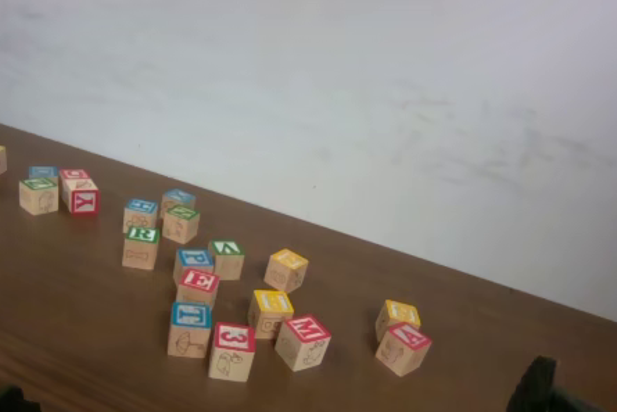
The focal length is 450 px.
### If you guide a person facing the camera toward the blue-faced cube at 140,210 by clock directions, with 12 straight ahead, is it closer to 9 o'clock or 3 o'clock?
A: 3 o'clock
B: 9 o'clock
A

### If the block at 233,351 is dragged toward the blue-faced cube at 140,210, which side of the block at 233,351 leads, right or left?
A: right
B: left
B

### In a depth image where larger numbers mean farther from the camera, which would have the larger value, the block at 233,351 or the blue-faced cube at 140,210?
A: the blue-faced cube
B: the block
A

